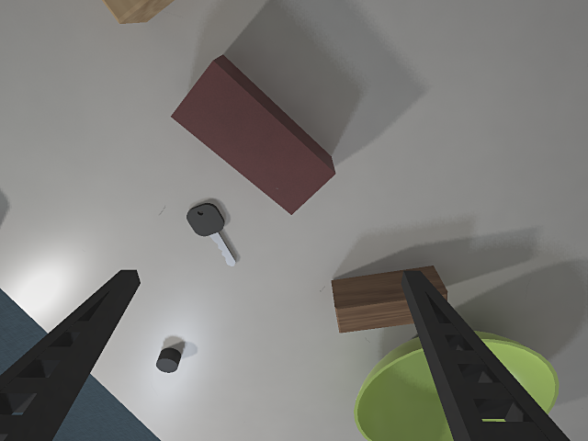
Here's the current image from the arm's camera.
How far must you still advance to be level with the block at (254, 135)? In inches, please. Digits only.
4.5
What's the depth to the block at (376, 299)? In inches, please. Digits only.
10.2
Vertical misalignment, gripper frame, to the cap: how much and which way? In inches, please. Digits only. Count down as positive.
+8.0
Is the closest approach of the TCP's axis to the key within 2 in?
No
what's the forward distance to the bowl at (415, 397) from the fingertips along the approach axis
In inches, please. Digits only.
5.4
find the forward offset of pixel (66, 34) from the fingertips along the approach axis
In inches, please. Digits only.
5.6
